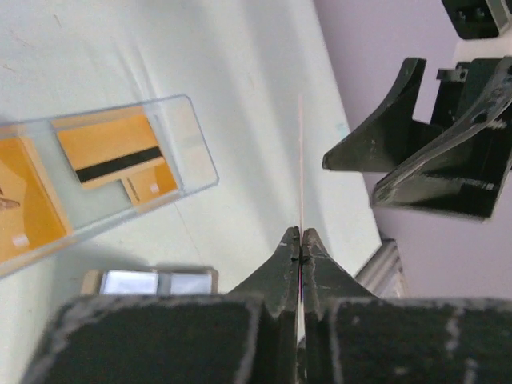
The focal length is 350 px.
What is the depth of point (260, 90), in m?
0.52
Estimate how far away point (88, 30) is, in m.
0.33
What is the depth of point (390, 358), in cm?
3.1
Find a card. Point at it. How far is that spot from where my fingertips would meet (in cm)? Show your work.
Where the fingertips would meet: pixel (302, 236), depth ~ 14.9 cm
Card: pixel (112, 150), depth ~ 33.5 cm
Forward = object depth - fingertip depth = 33.5 - 14.9 = 18.6 cm
Right of the fingertips ~ -18.8 cm
Down from the fingertips ~ -6.1 cm
Total distance = sqrt(forward**2 + right**2 + down**2) = sqrt(18.6**2 + (-18.8)**2 + (-6.1)**2) = 27.1 cm
